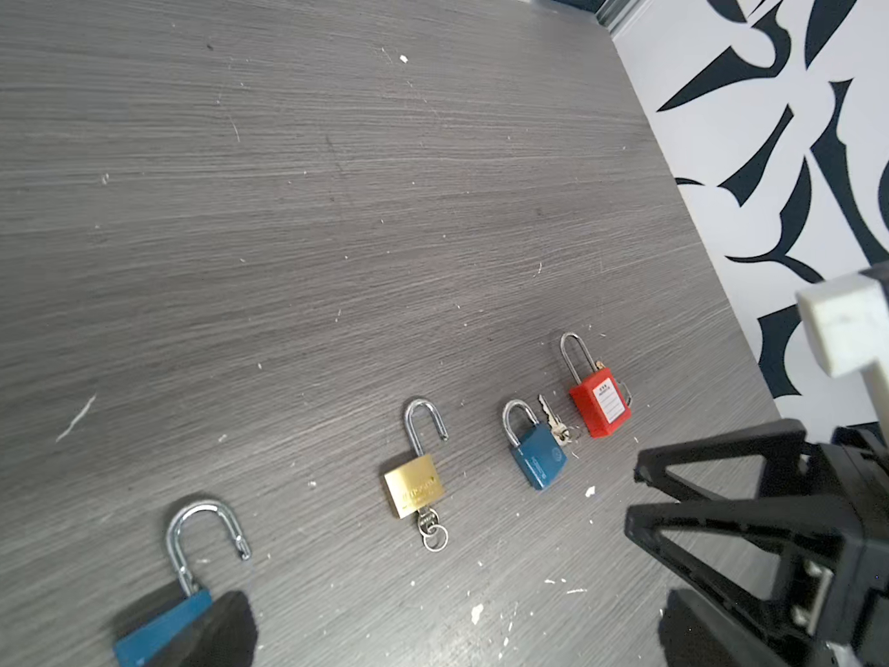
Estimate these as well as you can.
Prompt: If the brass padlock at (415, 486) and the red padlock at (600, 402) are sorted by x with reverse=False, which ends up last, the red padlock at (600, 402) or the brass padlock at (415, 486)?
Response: the red padlock

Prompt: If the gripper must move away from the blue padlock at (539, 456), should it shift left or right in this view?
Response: left

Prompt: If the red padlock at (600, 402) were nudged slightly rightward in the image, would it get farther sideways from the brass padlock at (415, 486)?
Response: yes

